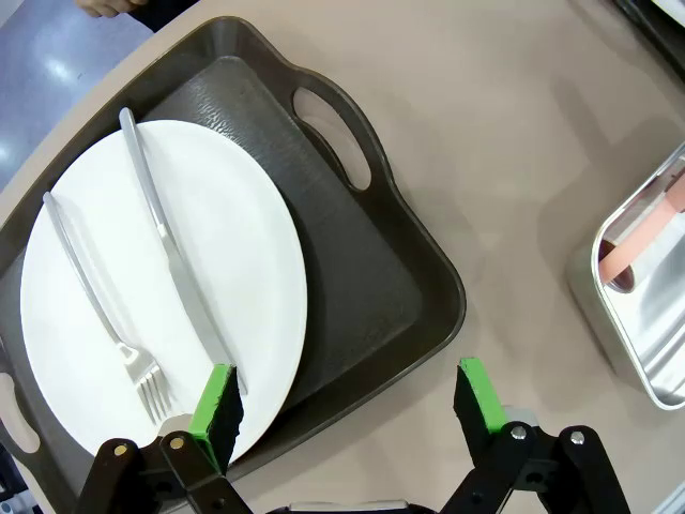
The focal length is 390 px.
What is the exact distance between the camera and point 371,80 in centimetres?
25.6

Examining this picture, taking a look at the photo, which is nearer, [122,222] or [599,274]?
[599,274]

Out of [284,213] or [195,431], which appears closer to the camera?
[195,431]

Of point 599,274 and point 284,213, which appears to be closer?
point 599,274

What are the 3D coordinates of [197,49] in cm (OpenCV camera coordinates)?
(-11.0, -16.3, 25.3)

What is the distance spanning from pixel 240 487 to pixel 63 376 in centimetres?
16.4

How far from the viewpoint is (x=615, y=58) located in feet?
0.771

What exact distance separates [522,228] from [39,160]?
42.5cm

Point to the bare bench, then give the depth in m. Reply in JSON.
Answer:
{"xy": [514, 161], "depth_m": 0.238}

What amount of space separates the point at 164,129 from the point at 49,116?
1.682 m

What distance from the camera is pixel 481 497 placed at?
2.71 inches

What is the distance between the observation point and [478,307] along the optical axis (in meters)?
0.231

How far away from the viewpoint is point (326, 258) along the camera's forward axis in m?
0.240

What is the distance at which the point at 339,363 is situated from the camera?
0.233 metres

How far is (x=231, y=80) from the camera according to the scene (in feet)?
0.858

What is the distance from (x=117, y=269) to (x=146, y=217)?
4.3 cm

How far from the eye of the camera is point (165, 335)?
0.239m

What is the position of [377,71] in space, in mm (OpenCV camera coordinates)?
(26, -138, 256)
